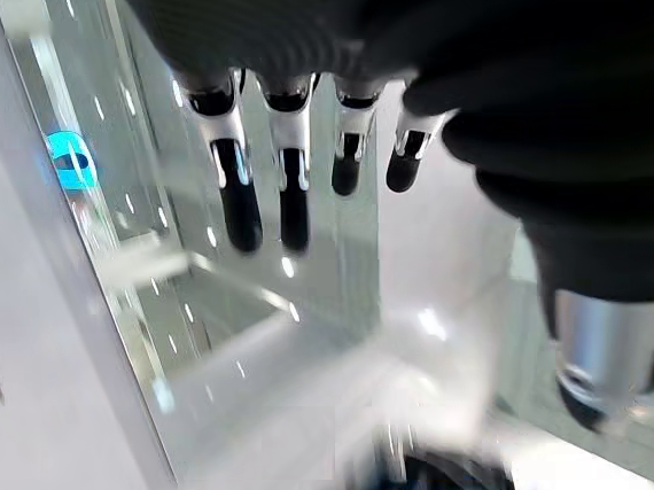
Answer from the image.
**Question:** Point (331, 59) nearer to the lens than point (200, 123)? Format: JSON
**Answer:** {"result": true}

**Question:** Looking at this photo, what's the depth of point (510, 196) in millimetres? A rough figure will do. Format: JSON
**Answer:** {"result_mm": 70}

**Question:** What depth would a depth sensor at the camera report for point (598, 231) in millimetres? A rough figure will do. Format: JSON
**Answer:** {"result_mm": 61}

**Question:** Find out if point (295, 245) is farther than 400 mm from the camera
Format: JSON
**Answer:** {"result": false}

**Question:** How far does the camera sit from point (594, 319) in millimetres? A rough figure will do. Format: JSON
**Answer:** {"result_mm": 127}

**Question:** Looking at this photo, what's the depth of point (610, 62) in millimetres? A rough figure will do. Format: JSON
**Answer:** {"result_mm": 42}

